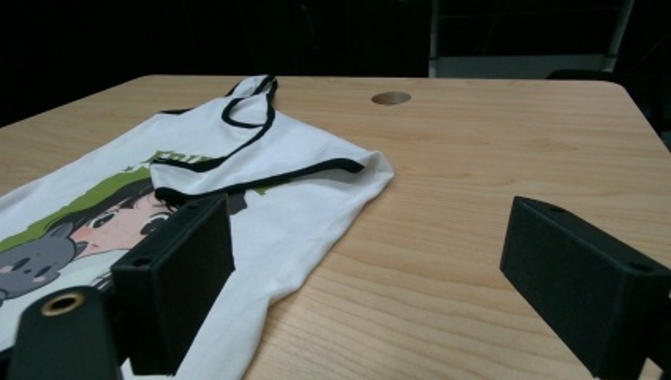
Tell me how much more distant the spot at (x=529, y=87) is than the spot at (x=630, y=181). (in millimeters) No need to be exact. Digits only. 173
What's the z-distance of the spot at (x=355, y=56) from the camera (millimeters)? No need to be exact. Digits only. 1913
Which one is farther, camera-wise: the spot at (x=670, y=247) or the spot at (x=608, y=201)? spot at (x=608, y=201)
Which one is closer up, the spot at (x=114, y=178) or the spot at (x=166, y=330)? spot at (x=166, y=330)
